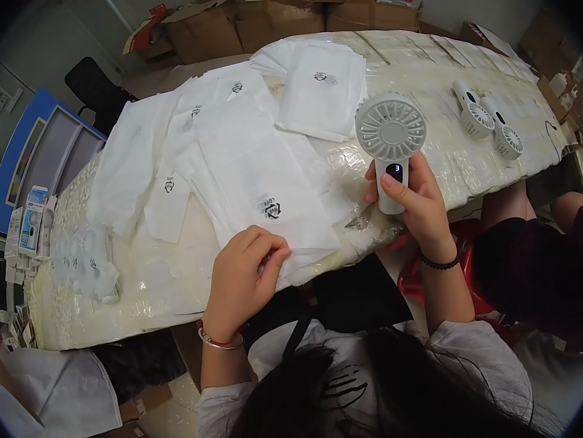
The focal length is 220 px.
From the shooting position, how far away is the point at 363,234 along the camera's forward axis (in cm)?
26.0

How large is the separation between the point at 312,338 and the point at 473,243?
56.8 cm

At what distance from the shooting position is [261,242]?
0.241 meters

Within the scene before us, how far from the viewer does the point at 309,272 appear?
0.884 ft

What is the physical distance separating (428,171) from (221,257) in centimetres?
24.6

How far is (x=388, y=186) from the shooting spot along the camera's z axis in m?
0.201

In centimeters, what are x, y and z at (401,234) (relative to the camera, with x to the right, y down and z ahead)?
(14.2, 1.8, 26.3)

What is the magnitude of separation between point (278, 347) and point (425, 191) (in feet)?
1.259

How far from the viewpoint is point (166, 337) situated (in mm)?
684

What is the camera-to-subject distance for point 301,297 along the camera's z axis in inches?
21.26

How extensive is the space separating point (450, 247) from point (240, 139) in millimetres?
300

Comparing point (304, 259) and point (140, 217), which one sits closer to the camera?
point (304, 259)

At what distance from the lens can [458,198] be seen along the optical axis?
26.0cm

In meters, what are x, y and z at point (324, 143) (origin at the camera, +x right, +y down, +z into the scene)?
(0.045, -0.102, 0.290)

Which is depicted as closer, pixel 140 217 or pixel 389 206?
pixel 389 206

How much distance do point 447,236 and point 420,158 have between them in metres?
0.092

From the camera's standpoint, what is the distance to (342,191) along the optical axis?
0.886 feet

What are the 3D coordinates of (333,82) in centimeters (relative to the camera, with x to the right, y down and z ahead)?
(6.5, -20.9, 29.3)

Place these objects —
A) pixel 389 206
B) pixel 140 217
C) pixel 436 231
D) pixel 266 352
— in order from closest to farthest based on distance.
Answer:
1. pixel 436 231
2. pixel 389 206
3. pixel 140 217
4. pixel 266 352

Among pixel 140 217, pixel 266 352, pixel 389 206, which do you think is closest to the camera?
pixel 389 206

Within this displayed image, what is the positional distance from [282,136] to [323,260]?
0.569 feet

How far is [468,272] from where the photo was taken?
19.86 inches

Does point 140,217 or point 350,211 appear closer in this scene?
point 350,211
